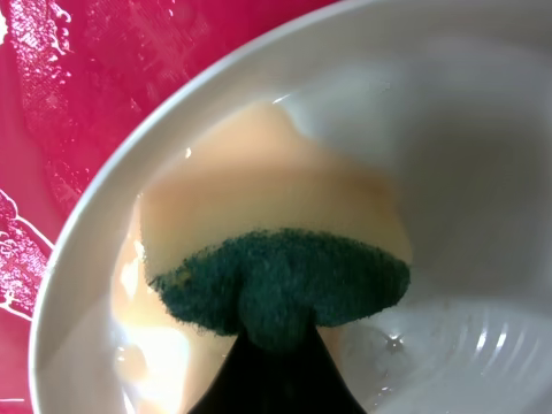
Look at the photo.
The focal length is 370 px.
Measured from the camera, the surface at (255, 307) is 7.9cm away.
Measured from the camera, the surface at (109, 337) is 10.2cm away.
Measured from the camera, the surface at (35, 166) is 8.6cm away.
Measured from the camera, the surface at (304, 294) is 8.0cm away.
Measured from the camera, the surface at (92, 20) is 7.6cm away.
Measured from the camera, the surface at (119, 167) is 8.7cm away.
